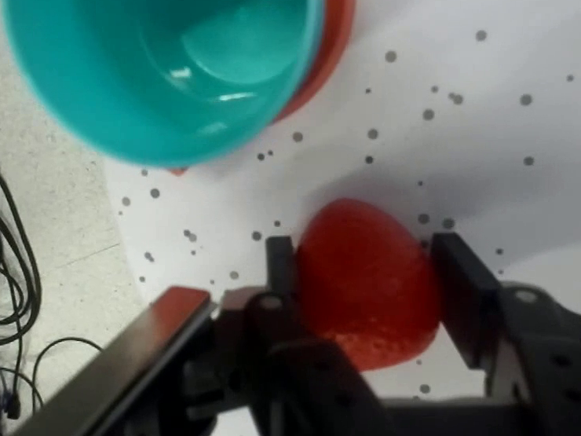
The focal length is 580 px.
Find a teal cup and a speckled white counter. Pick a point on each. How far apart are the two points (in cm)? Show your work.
Teal cup: at (162, 44), depth ≈ 14.1 cm
Speckled white counter: at (522, 130), depth ≈ 15.9 cm
Gap across the image ≈ 9.8 cm
Depth gap = 15.9 - 14.1 = 1.8 cm
Distance = √(gap across the image² + depth gap²) = √(9.8² + 1.8²) = 10.0 cm
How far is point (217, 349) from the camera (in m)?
0.116
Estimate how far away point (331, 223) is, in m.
0.161
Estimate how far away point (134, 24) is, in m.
0.128
